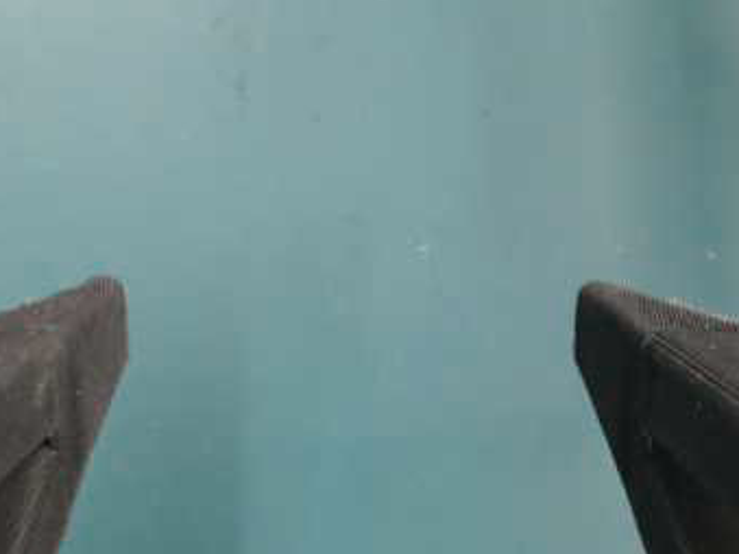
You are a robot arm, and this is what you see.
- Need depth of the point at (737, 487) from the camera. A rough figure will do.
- Roughly 5 inches.
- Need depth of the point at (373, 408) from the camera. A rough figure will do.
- Roughly 9 inches.
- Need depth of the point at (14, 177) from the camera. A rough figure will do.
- Roughly 9 inches.
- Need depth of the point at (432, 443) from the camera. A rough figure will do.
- Roughly 9 inches.
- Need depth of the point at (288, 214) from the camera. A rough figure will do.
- Roughly 9 inches.
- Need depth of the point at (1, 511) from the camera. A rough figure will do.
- Roughly 5 inches.
